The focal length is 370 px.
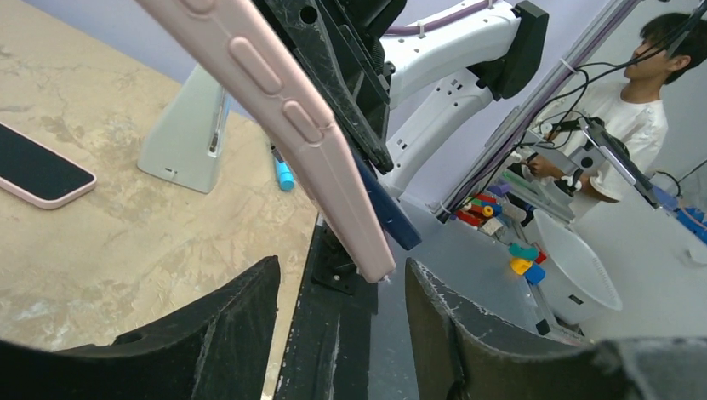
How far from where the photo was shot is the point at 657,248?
1562 mm

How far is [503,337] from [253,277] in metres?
0.077

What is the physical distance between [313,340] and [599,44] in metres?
0.704

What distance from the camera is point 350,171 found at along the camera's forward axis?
0.077 m

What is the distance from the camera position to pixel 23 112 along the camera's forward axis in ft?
1.637

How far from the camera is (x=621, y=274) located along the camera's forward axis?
5.291ft

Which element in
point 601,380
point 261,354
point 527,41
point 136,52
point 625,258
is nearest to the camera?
point 601,380

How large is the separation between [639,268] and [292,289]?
1.740 m

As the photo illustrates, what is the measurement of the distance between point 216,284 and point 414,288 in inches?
15.46

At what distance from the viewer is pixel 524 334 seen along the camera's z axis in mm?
75

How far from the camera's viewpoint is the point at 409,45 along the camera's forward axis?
34.6cm

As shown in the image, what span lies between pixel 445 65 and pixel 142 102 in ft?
1.769

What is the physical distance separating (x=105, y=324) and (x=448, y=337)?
1.303 ft

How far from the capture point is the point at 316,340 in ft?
1.516

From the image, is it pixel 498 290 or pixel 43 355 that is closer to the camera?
pixel 43 355

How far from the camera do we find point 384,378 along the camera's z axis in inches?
18.31

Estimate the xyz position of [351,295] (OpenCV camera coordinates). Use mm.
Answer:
(-2, 143, 544)

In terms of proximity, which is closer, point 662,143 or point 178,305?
point 178,305

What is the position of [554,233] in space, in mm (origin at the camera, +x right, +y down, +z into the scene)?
(677, 113, 1209)

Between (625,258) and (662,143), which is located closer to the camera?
(662,143)

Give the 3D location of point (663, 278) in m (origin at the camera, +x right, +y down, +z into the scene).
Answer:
(1.310, 0.333, 1.496)

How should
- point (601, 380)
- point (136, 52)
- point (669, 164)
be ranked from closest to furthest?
point (601, 380) → point (136, 52) → point (669, 164)

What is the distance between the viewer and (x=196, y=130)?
1.658 ft
